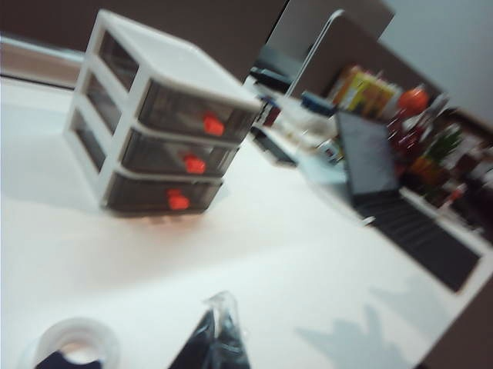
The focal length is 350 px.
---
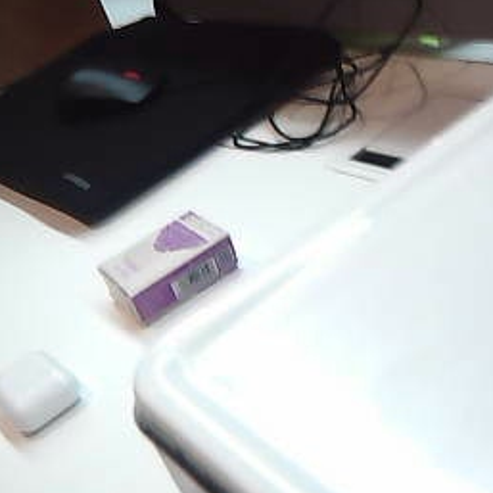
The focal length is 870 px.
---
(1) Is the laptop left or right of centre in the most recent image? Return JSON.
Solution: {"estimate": "left"}
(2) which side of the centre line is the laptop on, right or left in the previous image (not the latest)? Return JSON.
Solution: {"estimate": "right"}
